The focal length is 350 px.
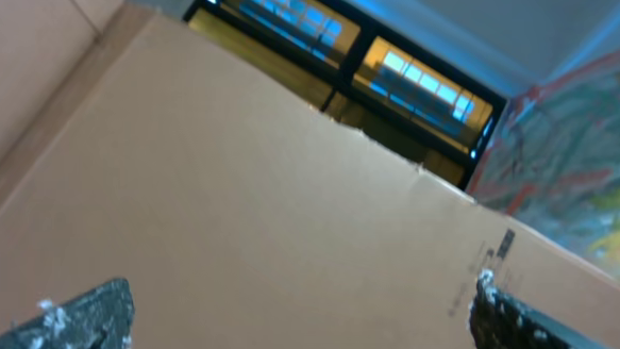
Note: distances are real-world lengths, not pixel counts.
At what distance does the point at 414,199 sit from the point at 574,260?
391 millimetres

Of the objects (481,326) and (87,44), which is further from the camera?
(87,44)

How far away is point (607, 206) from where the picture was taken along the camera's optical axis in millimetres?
1422

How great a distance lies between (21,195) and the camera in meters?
0.653

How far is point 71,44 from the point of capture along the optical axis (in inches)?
26.94

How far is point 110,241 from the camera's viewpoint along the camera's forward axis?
2.159 ft

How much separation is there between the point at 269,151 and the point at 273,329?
0.353m

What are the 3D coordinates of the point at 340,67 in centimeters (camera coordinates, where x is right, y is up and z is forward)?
(25.8, 89.6, 290.6)

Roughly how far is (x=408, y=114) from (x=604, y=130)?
1.401 m

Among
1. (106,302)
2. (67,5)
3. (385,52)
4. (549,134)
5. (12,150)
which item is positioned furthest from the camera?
(385,52)

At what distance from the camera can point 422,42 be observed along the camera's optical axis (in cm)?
278.9

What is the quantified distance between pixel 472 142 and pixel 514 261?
7.913 feet

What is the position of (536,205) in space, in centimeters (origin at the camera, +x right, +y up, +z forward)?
(121.9, -16.9, 185.0)

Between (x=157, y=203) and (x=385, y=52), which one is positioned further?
(x=385, y=52)

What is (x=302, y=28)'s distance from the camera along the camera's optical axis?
2.910 m

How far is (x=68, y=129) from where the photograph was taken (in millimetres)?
683

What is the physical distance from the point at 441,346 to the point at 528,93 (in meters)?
2.634

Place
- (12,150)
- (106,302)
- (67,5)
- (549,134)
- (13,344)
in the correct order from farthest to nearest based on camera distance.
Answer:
(549,134) → (12,150) → (67,5) → (106,302) → (13,344)

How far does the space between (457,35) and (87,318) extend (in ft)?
9.800

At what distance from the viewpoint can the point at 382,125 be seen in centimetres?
289.7

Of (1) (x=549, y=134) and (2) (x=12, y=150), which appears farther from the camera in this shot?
(1) (x=549, y=134)

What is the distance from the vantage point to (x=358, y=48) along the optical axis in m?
2.922

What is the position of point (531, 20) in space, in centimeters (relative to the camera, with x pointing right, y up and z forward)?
(145.9, 101.4, 227.1)
